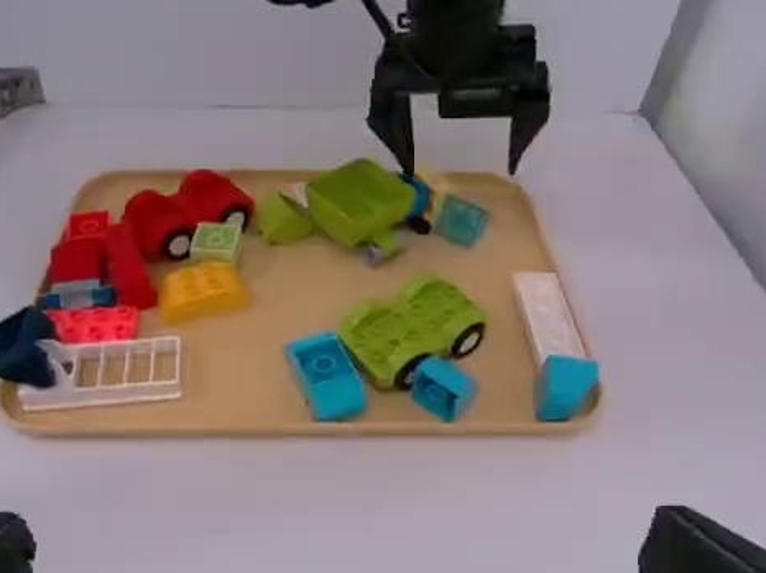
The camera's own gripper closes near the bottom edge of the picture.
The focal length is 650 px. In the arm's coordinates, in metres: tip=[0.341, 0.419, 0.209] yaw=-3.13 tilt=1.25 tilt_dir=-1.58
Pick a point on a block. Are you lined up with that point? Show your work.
Block: at (442, 388)
Spot straight below the gripper: below the picture
Error right in the picture ≈ 0.071 m
Error up in the picture ≈ 0.202 m
Picture right, in the arm's axes = (cos(yaw), sin(yaw)) = (cos(-3.13), sin(-3.13)) = (-1.000, -0.012)
Picture up, in the arm's axes = (-sin(yaw), cos(yaw)) = (0.012, -1.000)
Move = error right · picture right + error up · picture up = 0.071 · (-1.000, -0.012) + 0.202 · (0.012, -1.000) = (-0.069, -0.203) m
Target = tip + move = (0.341, 0.419) + (-0.069, -0.203) = (0.272, 0.216) m
Distance to move = √((-0.069)² + (-0.203)²) = 0.214 m
Lined up (within 0.02 m)? 0.214 ≥ 0.02, so no
